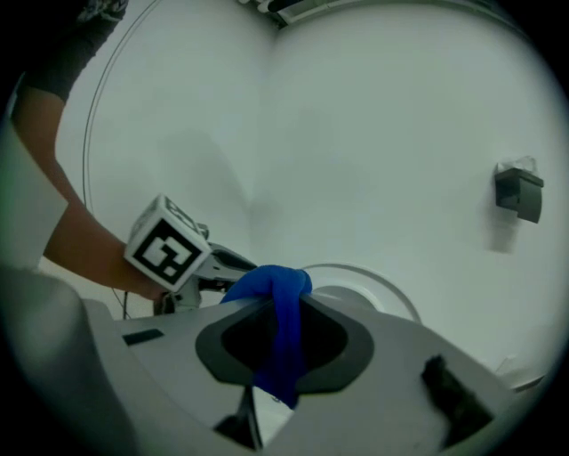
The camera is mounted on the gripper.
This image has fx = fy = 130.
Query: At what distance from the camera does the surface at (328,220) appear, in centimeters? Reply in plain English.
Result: Somewhere near 49.0 cm.
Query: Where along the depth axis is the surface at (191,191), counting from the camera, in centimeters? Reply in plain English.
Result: Roughly 47.0 cm.
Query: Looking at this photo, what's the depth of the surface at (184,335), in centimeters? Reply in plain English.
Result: Looks like 3.8 cm.
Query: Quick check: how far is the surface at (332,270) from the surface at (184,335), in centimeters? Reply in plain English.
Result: approx 22.2 cm
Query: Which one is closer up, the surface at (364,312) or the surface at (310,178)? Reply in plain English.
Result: Looks like the surface at (364,312).
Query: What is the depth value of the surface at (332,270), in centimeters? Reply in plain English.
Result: I'd say 21.9 cm.
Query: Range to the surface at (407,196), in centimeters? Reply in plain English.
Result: About 32.6 cm from the camera.
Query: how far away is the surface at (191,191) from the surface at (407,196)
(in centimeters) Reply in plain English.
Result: About 77.3 cm, straight-line.
